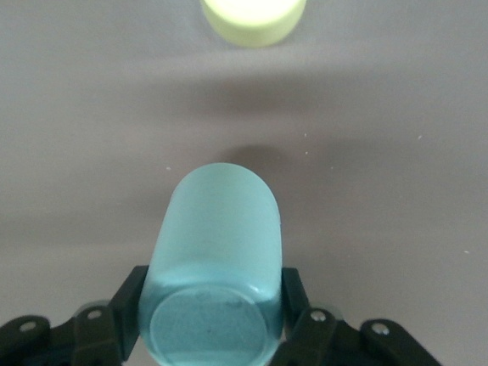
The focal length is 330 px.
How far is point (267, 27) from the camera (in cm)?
17.6
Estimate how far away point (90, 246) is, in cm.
30.3
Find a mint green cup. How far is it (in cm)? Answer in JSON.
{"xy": [210, 306], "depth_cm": 12.0}
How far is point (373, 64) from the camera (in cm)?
23.9
